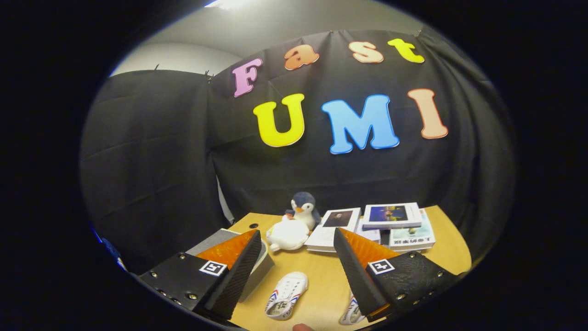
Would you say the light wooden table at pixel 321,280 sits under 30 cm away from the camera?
no
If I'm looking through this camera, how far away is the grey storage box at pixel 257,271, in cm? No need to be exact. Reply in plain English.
From the lens, the grey storage box at pixel 257,271 is about 36 cm away.
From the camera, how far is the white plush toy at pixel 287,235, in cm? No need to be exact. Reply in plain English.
The z-distance from the camera to the white plush toy at pixel 287,235 is 53 cm.
